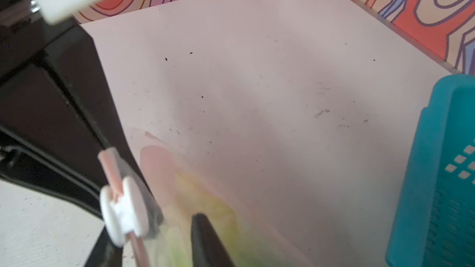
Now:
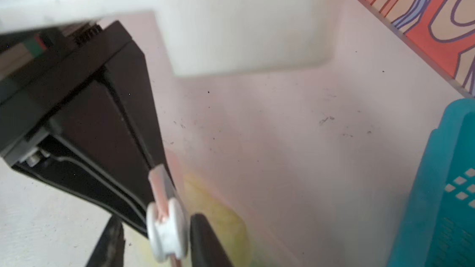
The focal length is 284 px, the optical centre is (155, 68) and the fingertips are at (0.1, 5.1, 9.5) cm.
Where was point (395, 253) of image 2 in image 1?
[395, 234]
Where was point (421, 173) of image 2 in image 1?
[414, 153]
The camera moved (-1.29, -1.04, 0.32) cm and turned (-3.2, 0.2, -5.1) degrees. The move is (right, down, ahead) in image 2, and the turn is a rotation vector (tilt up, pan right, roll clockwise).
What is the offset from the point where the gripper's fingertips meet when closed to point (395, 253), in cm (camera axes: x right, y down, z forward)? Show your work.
In image 1: (395, 234)
Lens distortion: small
With the camera's turn undone = (395, 234) rotated by (3.2, -0.2, 5.1) degrees = (371, 233)
Shift in x = 371 - 395 = -24 px
Pixels from centre = 371 - 155 = 216 px
Depth = (focal length · move right - pixels from centre · move ahead) / shift = (284 · (-1.29) - 216 · 0.32) / (-24) = (-366.36 - 69.12) / (-24) = -435.48 / (-24) = 18.1 cm
Right of the camera ≈ 15.4 cm
Down from the camera ≈ 11.0 cm
From the fingertips = (right, down, depth) - fingertips = (15.4, 11.0, 18.1) - (0.1, 5.1, 9.5) = (15.3, 5.9, 8.6) cm
Between the fingers? no
